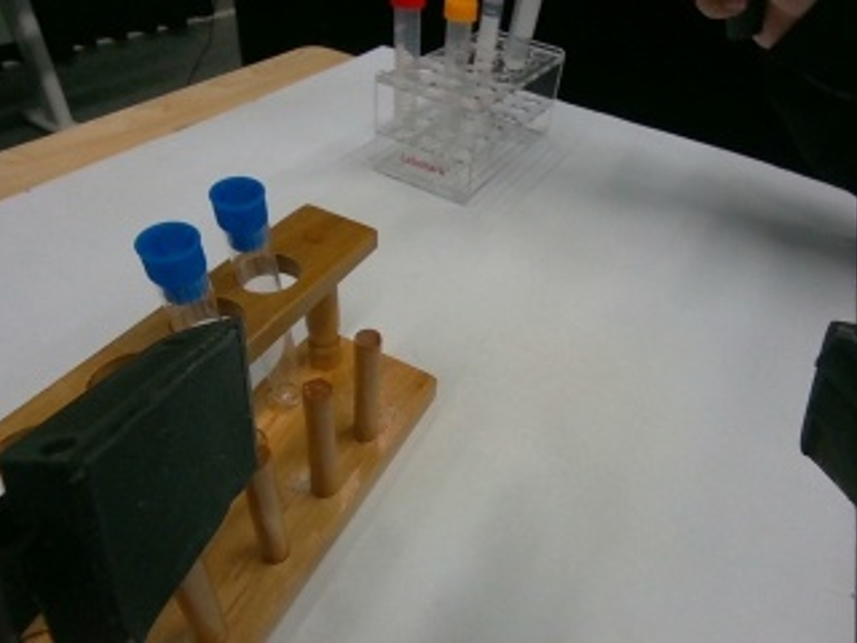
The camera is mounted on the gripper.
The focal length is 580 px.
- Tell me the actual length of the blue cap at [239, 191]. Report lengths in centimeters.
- Around 2.2 centimeters long.
